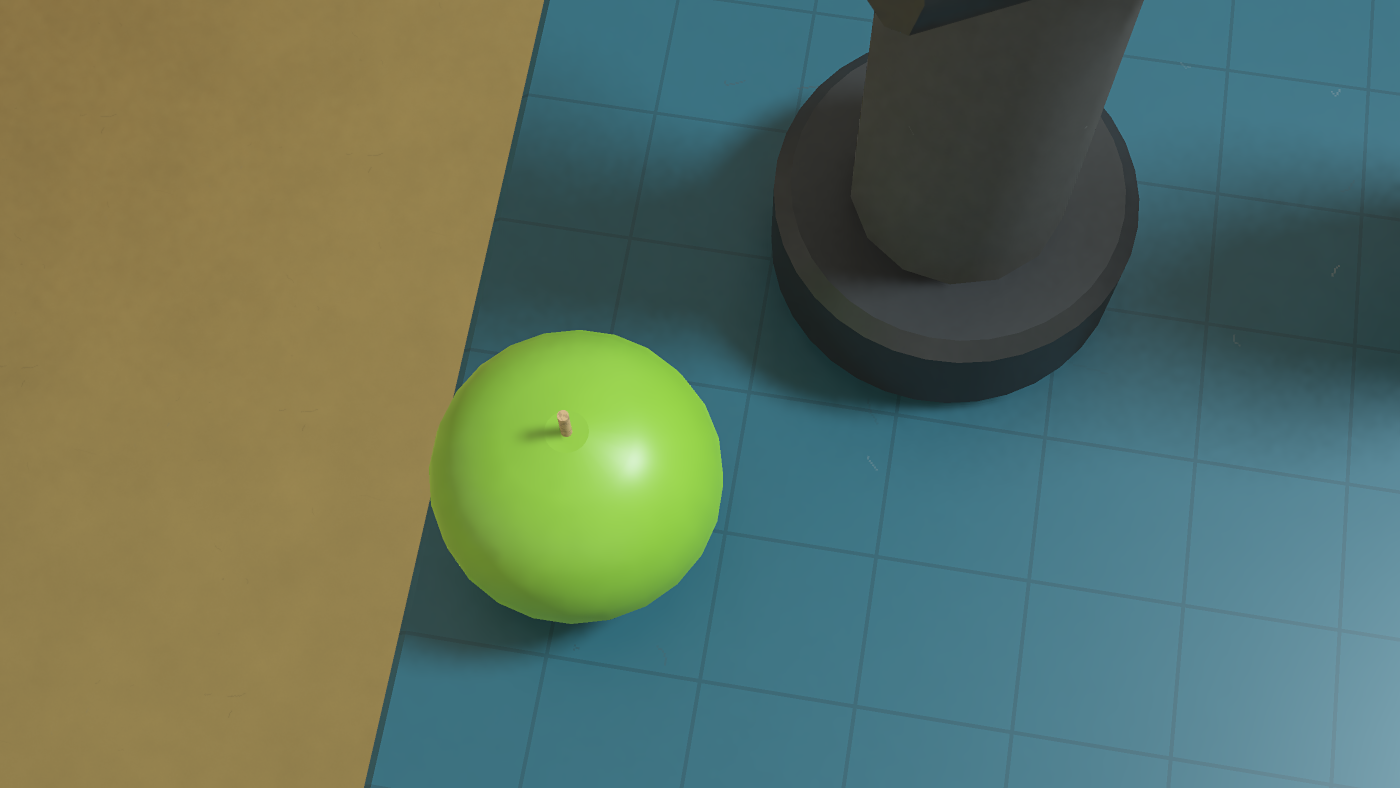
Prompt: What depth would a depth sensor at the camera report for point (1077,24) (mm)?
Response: 349 mm

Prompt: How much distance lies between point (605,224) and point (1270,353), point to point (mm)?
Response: 173 mm

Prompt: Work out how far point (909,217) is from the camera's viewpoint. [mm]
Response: 431 mm

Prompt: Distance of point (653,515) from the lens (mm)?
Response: 416 mm

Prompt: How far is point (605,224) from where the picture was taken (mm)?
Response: 500 mm

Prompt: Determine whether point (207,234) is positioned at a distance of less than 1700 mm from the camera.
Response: yep

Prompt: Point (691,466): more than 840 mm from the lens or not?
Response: nope

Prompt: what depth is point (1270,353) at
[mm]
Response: 485 mm

